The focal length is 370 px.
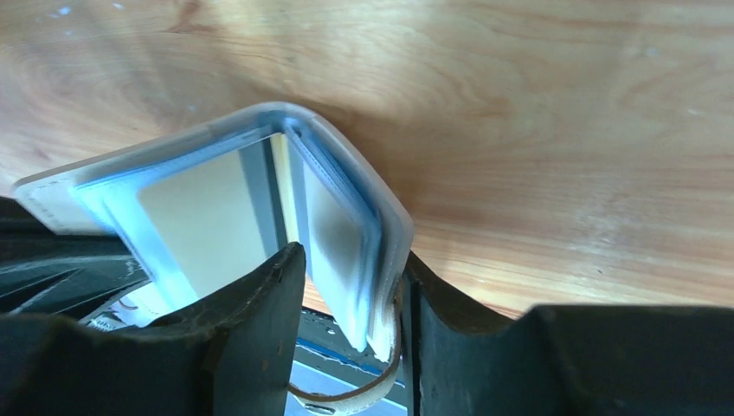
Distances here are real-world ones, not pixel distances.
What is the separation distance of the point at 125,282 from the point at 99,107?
0.373 ft

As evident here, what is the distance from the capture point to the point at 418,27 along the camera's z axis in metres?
0.099

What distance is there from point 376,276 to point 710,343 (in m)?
0.100

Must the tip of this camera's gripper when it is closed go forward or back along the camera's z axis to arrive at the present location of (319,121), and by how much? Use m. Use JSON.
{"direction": "back", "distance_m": 0.021}

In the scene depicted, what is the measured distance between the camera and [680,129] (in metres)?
0.089

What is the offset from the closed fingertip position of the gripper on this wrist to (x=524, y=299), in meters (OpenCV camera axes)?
(0.076, 0.022, 0.010)

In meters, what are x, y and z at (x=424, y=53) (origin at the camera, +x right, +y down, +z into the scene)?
(0.017, -0.043, 0.103)

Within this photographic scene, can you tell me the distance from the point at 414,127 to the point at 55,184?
12.4 cm

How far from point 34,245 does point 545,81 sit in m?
0.165

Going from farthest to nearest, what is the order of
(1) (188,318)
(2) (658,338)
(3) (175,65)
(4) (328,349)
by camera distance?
(4) (328,349), (3) (175,65), (1) (188,318), (2) (658,338)

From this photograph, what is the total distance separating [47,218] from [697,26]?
0.190 m

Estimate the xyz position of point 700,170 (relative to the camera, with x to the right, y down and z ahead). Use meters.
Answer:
(0.086, -0.009, 0.093)

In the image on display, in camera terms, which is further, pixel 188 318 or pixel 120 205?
pixel 120 205

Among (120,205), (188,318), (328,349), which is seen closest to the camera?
(188,318)

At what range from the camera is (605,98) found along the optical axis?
3.59 inches

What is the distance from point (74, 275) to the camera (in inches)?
5.29

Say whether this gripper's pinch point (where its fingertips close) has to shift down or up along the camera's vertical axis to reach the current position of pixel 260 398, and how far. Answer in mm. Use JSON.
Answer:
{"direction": "down", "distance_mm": 26}

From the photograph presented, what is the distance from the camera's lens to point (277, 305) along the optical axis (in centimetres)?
10.1

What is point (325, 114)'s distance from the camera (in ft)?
0.445

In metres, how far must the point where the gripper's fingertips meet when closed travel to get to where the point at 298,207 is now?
0.032

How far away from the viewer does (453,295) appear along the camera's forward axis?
3.60 inches

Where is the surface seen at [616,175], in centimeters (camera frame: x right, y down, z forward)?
(7.1, -0.9, 10.4)

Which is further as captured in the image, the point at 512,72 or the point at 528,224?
the point at 528,224

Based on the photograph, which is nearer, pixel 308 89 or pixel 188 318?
pixel 188 318

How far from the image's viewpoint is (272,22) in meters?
0.118

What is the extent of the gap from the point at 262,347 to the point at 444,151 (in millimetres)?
81

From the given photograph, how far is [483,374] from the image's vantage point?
4.7 cm
